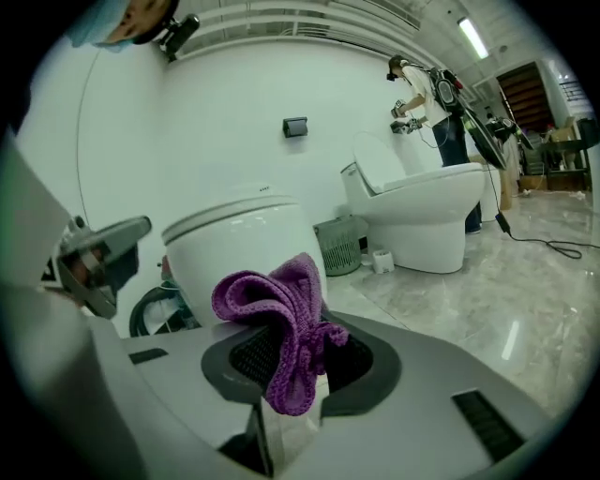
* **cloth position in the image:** 280,319
